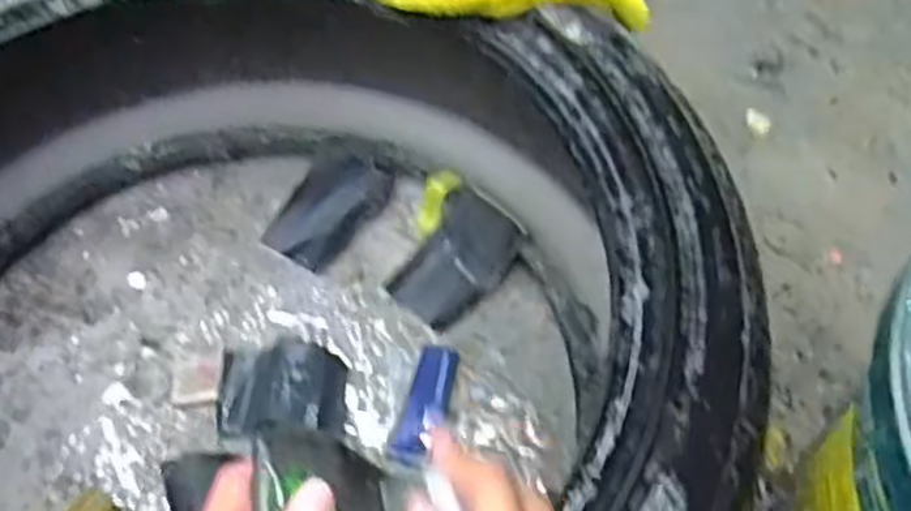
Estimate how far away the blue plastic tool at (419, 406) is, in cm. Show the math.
Opposite edges: (447, 347), (404, 465)
True size parallel to the image plane ~ 9.9 cm
Size in pixels = sqrt((447 - 404)**2 + (465 - 347)**2) = 126 px
Focal length ~ 940 px
Depth = focal length * true size / size in pixels = 940 * 9.9 / 126 = 73.9 cm
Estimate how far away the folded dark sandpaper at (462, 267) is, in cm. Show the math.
Opposite edges: (497, 208), (418, 316)
True size parallel to the image plane ~ 11.2 cm
Size in pixels = sqrt((497 - 418)**2 + (316 - 208)**2) = 134 px
Depth = focal length * true size / size in pixels = 940 * 11.2 / 134 = 78.6 cm
